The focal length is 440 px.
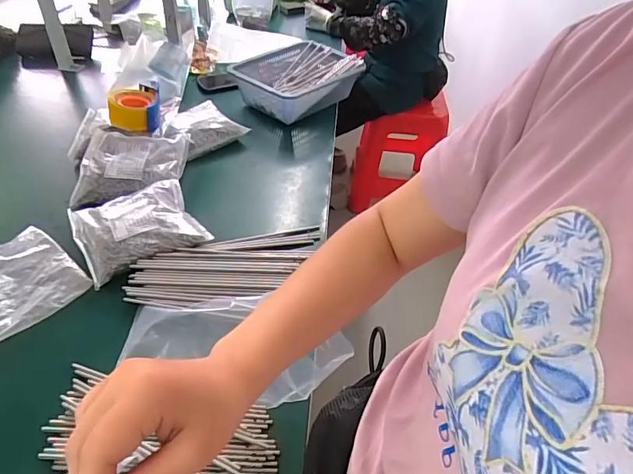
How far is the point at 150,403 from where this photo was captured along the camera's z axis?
0.226 metres

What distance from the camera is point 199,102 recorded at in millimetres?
1052

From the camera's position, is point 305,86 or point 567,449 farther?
point 305,86

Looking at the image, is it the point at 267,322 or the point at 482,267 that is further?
the point at 267,322

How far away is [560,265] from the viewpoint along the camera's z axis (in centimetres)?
20.8

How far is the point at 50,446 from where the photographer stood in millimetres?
502

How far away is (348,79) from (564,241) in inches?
36.33

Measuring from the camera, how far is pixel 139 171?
2.666 ft

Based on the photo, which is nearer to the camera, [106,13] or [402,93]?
[106,13]

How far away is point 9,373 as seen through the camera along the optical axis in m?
0.602

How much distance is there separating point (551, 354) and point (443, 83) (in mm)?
1590

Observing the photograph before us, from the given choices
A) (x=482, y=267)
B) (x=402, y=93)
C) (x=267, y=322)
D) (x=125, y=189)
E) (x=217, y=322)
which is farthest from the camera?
(x=402, y=93)

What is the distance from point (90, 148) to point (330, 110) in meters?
0.543

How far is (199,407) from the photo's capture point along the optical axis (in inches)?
9.52

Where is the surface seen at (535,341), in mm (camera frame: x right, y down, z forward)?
(107, 51, 215)

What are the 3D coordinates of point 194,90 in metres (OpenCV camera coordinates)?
(-0.305, -0.368, 1.095)

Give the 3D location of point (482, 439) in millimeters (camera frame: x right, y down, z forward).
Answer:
(85, 103, 224)

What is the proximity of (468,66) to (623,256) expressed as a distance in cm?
162.7

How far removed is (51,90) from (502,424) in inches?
48.44

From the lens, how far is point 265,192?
853mm

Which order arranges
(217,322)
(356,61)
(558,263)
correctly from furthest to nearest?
(356,61)
(217,322)
(558,263)

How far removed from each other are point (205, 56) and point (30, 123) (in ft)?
1.555

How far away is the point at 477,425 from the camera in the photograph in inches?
8.96
